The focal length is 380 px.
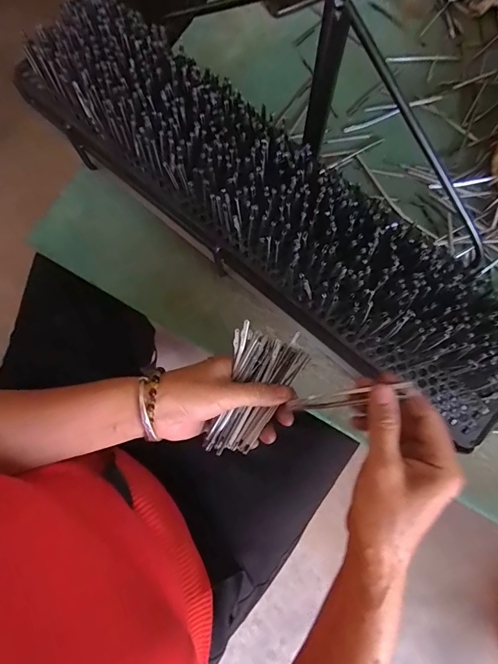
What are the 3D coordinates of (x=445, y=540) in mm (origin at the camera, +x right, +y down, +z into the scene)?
(503, 531, 957)

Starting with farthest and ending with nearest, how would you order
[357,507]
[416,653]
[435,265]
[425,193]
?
1. [416,653]
2. [425,193]
3. [435,265]
4. [357,507]

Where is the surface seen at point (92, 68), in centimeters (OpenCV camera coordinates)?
(-15.6, -26.4, 38.2)

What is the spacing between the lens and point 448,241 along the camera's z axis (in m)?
0.45

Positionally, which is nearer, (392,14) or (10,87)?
(392,14)

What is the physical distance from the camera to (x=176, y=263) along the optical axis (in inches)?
18.14

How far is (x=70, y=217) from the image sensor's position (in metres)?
0.49

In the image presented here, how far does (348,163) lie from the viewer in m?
0.48

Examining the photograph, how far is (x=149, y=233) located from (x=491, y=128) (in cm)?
46.8

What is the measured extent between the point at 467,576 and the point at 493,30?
1.14m

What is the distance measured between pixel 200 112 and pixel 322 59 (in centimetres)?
12.4

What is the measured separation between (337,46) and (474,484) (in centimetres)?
43.5

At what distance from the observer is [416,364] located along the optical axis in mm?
345

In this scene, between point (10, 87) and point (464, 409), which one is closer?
point (464, 409)

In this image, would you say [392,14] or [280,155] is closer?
[280,155]

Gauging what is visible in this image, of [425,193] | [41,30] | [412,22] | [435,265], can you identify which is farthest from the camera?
[412,22]

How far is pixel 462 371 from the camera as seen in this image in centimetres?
33.1

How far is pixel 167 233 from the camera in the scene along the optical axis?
46.7 centimetres

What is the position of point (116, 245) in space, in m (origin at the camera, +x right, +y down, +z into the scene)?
(-0.162, -0.107, 0.476)

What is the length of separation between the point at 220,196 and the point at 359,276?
0.477 feet

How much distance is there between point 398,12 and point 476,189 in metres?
0.30

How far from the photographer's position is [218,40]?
519mm

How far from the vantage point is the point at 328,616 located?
28.7cm
